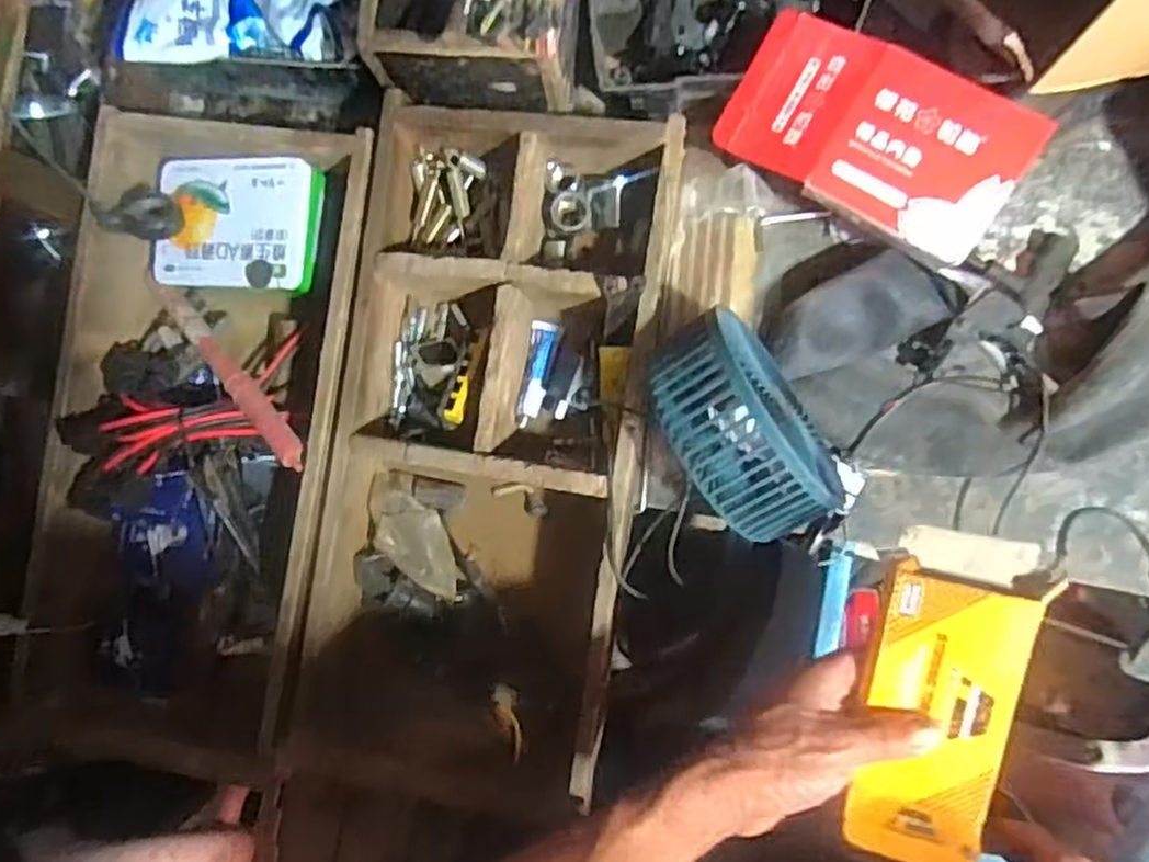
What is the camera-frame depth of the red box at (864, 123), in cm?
58.1
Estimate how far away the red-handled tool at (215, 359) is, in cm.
68.8
